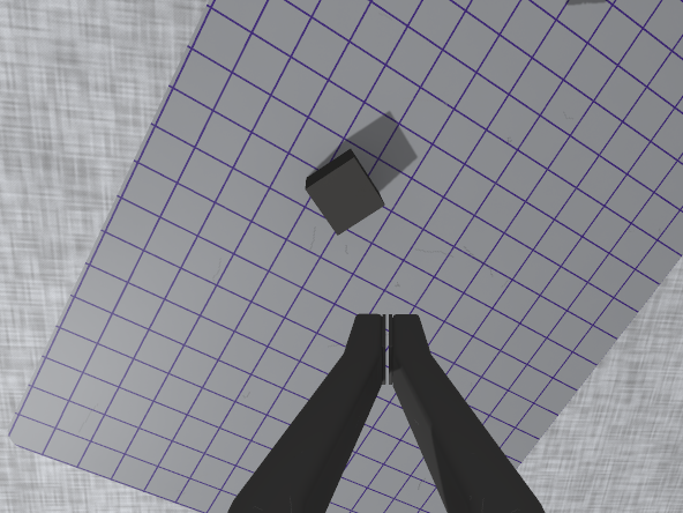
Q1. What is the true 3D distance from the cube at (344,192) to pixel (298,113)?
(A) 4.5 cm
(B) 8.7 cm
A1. A

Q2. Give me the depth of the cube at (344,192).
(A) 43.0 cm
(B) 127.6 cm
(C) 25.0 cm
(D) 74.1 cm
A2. C

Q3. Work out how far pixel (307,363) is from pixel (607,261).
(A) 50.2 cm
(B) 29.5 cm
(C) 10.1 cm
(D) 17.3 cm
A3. D

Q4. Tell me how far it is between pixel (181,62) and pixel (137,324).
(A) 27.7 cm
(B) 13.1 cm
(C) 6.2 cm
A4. B

